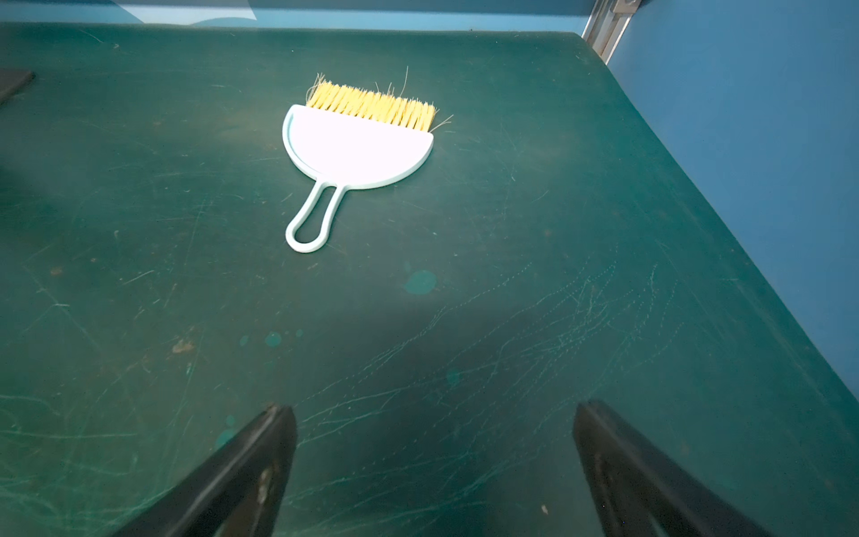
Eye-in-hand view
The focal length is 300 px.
### Operator question: is the pale blue brush at (x=358, y=149) on the right of the gripper?
No

### In the tool frame, what's the up-or-down component of the offset to the pale blue brush at (x=358, y=149) from the tool axis (centimeters)?
up by 5.1

### The pale blue brush at (x=358, y=149) — how far ahead of the fingertips along the approach axis (centimeters)? Leave out the unit.
19.2

